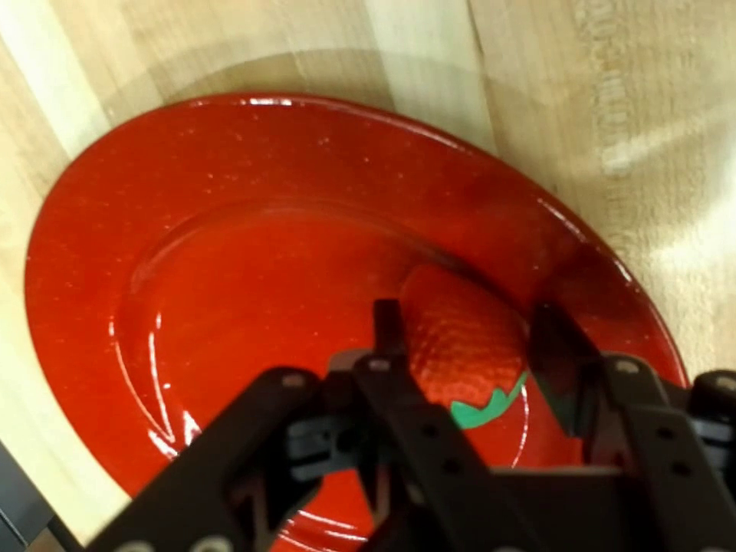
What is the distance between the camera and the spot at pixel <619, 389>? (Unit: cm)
Roughly 12 cm.

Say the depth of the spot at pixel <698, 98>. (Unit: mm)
147 mm or so.

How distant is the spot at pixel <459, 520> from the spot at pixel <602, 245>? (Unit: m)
Roughly 0.10 m in a straight line.

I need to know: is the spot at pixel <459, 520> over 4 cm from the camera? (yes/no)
Yes.

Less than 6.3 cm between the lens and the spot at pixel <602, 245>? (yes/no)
No.

